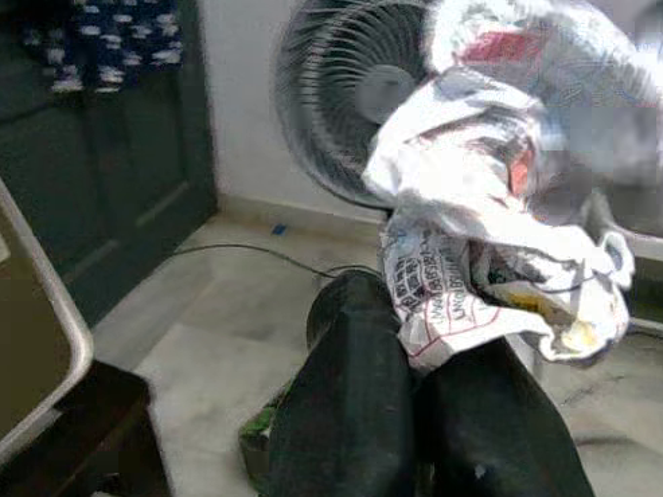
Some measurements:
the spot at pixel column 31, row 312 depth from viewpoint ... 40 centimetres
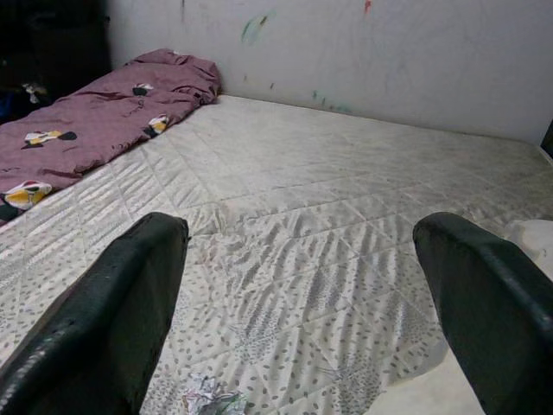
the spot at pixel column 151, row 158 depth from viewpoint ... 96 centimetres
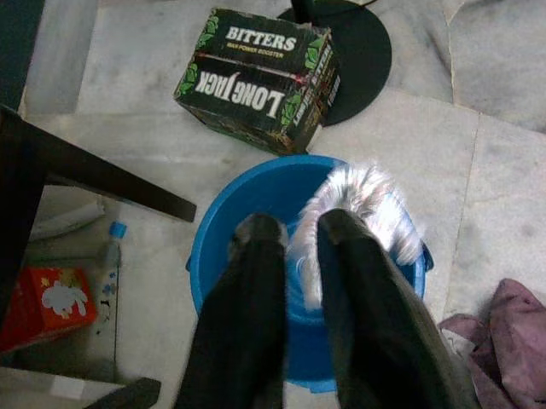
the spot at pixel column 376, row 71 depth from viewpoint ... 64 centimetres
